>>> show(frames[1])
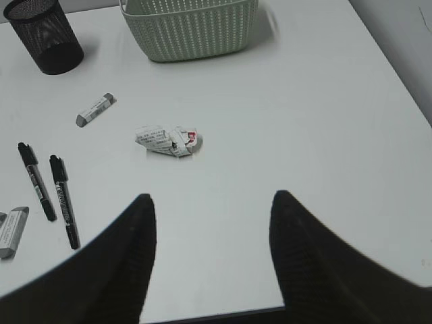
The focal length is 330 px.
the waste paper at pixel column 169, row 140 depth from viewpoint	40.1 cm
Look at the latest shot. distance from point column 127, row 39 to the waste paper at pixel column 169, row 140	29.0 cm
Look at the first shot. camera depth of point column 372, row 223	34.3 cm
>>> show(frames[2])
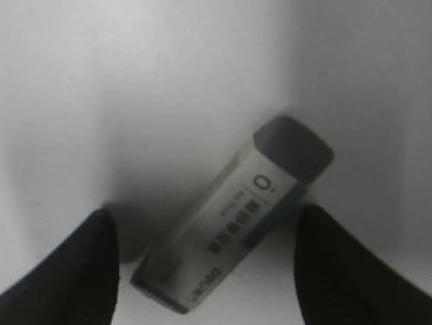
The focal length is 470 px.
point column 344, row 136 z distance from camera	11.1 cm
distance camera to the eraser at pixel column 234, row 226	11.3 cm
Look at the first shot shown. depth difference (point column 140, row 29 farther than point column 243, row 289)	17.6 cm
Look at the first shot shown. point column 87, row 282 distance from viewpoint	6.7 cm
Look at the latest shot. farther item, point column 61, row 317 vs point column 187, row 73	point column 187, row 73
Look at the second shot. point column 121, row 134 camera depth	11.3 cm
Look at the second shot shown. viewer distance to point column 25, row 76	10.8 cm
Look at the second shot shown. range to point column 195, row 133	11.2 cm
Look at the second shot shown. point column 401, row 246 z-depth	12.4 cm
